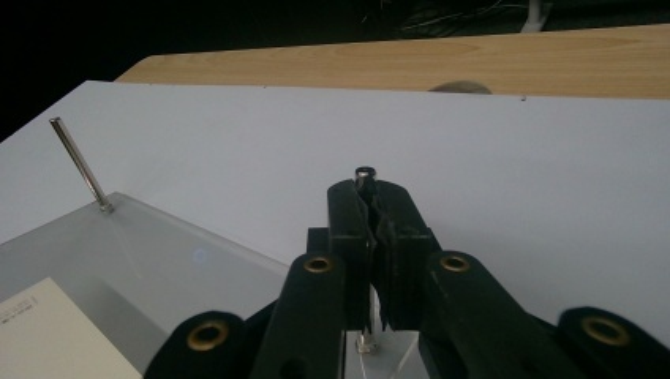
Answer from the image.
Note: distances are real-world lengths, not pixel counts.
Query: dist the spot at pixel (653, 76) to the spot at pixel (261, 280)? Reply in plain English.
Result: Looks like 24.1 centimetres.
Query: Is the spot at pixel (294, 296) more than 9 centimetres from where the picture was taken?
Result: No
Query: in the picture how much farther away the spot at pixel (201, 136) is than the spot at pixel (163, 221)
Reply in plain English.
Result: Close to 5.8 centimetres.
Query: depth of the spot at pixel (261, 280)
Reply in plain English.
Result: About 16.5 centimetres.
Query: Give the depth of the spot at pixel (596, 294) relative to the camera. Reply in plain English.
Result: Somewhere near 11.5 centimetres.
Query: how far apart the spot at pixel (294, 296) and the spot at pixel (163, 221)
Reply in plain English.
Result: Around 18.8 centimetres.
